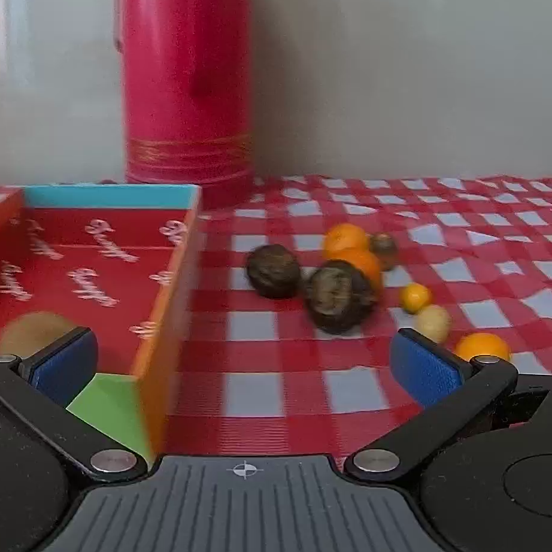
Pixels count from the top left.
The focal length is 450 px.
**Question:** In the camera's image, would moving the brown kiwi-like fruit at (340, 297) straight to the left head it toward the orange at (483, 343)?
**Answer:** no

**Question:** The gripper is over the orange at (483, 343) and must go to the brown kiwi-like fruit at (340, 297). Which way across the image should it move, left or right?
**Answer:** left

